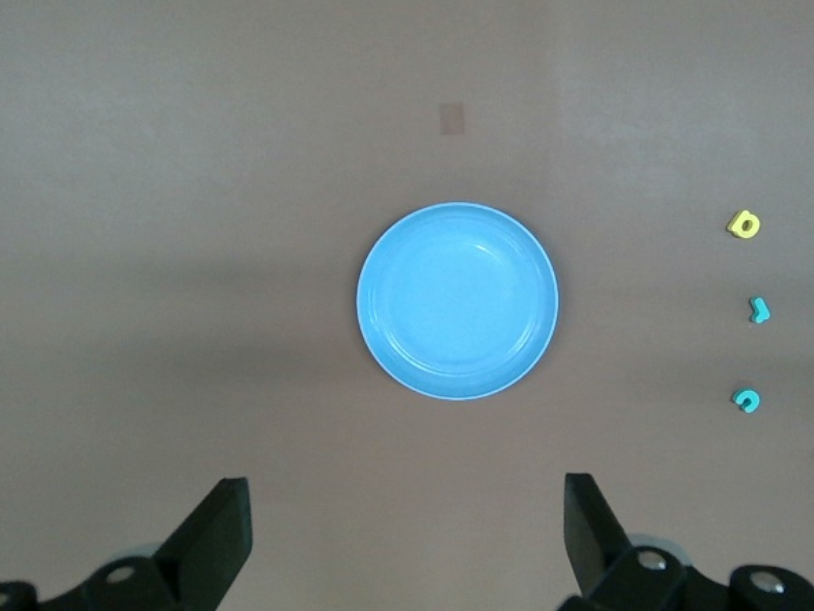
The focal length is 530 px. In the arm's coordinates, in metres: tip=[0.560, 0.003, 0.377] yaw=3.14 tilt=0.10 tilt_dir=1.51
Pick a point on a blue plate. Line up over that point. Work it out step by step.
Blue plate: pixel (457, 288)
Going straight down, the gripper lands at: (435, 278)
Offset right in the picture ~ 0.021 m
Offset up in the picture ~ -0.010 m
Picture right, in the arm's axes = (cos(yaw), sin(yaw)) = (cos(3.14), sin(3.14)) = (-1.000, 0.002)
Picture up, in the arm's axes = (-sin(yaw), cos(yaw)) = (-0.002, -1.000)
Move = offset right * picture right + offset up * picture up = 0.021 * (-1.000, 0.002) + (-0.010) * (-0.002, -1.000) = (-0.021, 0.010) m
New position = tip + move = (0.560, 0.003) + (-0.021, 0.010) = (0.539, 0.013) m
Length of the move = sqrt((-0.021)**2 + 0.010**2) = 0.023 m
Already lined up (within 0.02 m)? 0.023 >= 0.02, so no
